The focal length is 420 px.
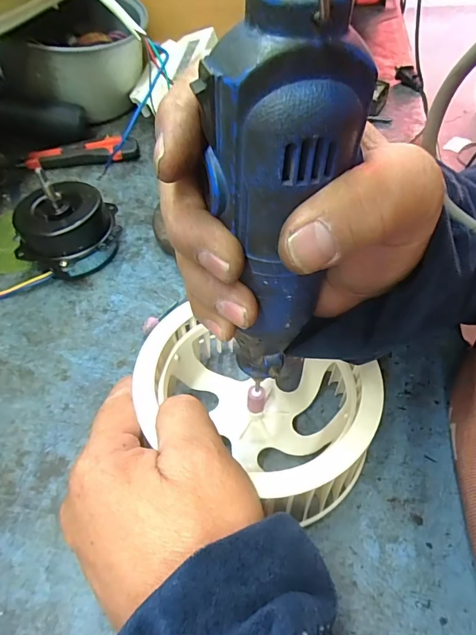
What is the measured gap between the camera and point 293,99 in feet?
0.37

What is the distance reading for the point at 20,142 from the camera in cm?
54.1

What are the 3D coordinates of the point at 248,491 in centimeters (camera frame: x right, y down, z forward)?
(0.4, 7.5, 18.0)

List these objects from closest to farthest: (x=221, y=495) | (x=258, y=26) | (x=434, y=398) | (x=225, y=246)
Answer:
(x=258, y=26) < (x=225, y=246) < (x=221, y=495) < (x=434, y=398)

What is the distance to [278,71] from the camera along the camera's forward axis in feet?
0.36

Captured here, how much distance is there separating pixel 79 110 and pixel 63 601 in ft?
1.76

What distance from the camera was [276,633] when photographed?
13.8 cm

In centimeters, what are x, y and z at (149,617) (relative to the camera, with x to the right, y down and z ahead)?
(-2.9, 10.0, 13.9)

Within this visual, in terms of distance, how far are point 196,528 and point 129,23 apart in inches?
16.94

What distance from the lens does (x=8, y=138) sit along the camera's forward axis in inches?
21.04

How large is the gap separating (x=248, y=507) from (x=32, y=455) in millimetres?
185

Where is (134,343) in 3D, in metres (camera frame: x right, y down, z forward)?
(-0.085, 0.021, 0.341)

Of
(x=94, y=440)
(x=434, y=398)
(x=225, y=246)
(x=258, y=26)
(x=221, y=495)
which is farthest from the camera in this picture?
(x=434, y=398)

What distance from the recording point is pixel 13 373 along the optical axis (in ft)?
1.09

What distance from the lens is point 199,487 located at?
0.557 ft

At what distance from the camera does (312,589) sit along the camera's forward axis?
6.41 inches

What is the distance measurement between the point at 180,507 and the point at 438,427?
19.1 cm

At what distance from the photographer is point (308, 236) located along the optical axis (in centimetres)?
12.7

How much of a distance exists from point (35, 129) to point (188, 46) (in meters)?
0.25

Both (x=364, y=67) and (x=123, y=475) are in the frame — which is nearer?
(x=364, y=67)

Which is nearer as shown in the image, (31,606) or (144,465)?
(144,465)

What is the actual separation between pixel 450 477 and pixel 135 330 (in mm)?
251
